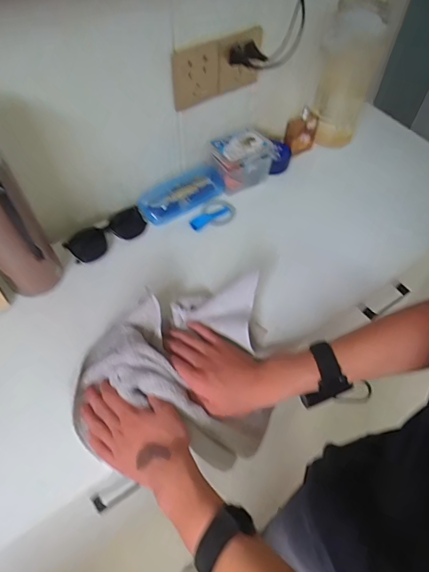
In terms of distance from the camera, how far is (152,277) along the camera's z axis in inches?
26.29

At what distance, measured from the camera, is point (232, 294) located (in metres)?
0.573

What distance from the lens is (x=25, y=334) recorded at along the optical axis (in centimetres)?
59.4

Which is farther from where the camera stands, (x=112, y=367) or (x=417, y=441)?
(x=112, y=367)

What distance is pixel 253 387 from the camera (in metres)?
0.477

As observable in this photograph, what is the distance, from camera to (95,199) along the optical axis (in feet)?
2.287

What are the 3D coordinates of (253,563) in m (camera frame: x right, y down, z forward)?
(0.033, 0.235, 0.323)

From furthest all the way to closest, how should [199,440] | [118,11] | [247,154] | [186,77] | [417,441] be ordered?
[247,154]
[186,77]
[118,11]
[199,440]
[417,441]

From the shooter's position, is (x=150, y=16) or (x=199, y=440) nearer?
(x=199, y=440)

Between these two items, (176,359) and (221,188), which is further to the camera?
(221,188)

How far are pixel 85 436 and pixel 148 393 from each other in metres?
0.098

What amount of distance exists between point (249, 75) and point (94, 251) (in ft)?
1.302

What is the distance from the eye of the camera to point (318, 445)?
124.8 cm

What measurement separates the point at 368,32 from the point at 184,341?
0.614m

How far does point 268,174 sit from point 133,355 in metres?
0.473

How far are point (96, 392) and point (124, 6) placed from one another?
51.6 centimetres

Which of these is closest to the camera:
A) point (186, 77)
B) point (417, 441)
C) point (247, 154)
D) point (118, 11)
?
point (417, 441)

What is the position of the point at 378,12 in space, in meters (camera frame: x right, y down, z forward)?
(0.261, -0.438, 0.610)

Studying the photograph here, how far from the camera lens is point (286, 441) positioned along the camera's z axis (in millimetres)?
1267

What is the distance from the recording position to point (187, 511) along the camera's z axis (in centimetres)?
36.7

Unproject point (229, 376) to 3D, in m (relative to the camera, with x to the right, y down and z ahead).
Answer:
(0.019, 0.114, 0.482)

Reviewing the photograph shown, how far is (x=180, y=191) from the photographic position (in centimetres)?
67.0

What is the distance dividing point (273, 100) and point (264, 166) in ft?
0.406
